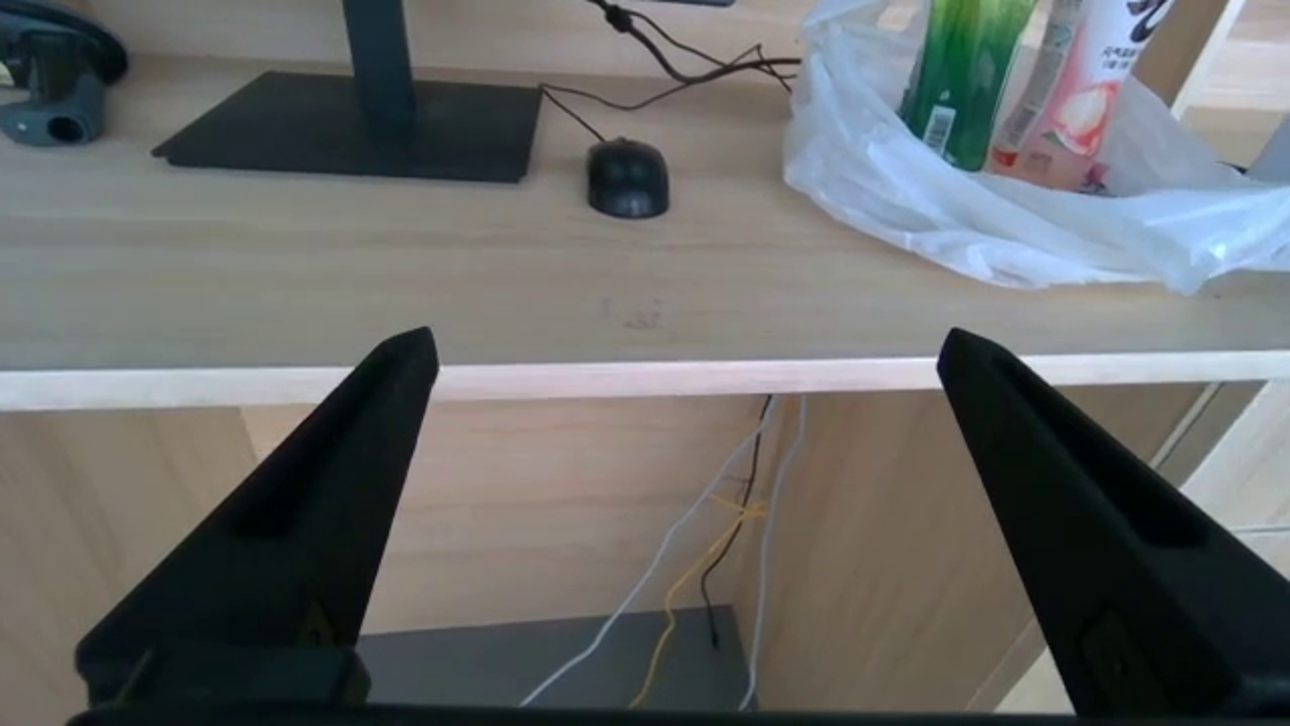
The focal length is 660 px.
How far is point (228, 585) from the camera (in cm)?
7.2
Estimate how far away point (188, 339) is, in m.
0.261
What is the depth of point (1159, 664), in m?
0.075
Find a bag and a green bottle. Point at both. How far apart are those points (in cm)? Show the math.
Bag: pixel (1190, 222), depth ≈ 28.9 cm
Green bottle: pixel (960, 69), depth ≈ 41.1 cm
Gap in the image plane ≈ 13.3 cm
Depth gap = 41.1 - 28.9 = 12.2 cm
Total distance = √(gap in the image plane² + depth gap²) = √(13.3² + 12.2²) = 18.0 cm
